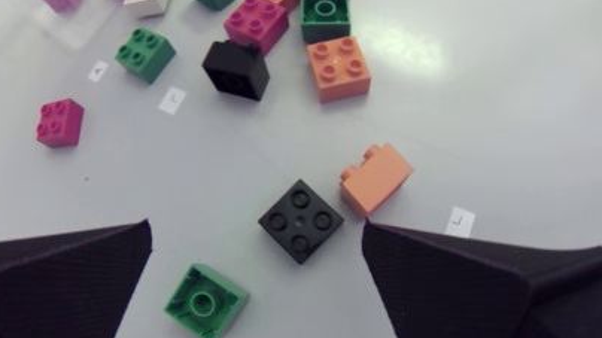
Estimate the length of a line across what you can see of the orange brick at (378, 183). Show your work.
True span ~ 2.1 cm
Endpoints: (360, 164), (390, 196)
Span in the image = sqrt((390 - 360)**2 + (196 - 164)**2) = 44 px
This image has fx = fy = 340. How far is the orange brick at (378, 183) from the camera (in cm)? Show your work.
Depth = focal length * true span / span in the image = 340 * 2.1 / 44 = 16.2 cm
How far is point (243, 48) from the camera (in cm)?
19.2
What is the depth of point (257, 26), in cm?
21.1
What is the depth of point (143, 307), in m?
0.18
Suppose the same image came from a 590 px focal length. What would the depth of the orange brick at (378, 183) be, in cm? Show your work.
Depth = focal length * true span / span in the image = 590 * 2.1 / 44 = 28.2 cm
